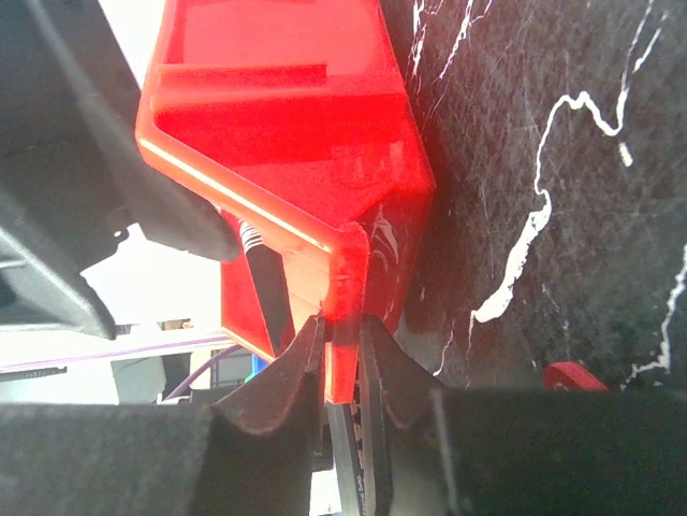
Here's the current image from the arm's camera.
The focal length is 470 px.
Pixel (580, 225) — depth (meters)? About 0.080 meters from the camera.
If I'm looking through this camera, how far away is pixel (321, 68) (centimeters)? Looks like 14.1 centimeters.
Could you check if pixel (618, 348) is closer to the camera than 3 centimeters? No.
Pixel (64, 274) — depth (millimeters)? 130 millimeters or so.
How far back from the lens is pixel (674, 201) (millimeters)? Its depth is about 60 millimeters.
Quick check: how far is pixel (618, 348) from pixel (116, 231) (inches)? ~7.5 inches
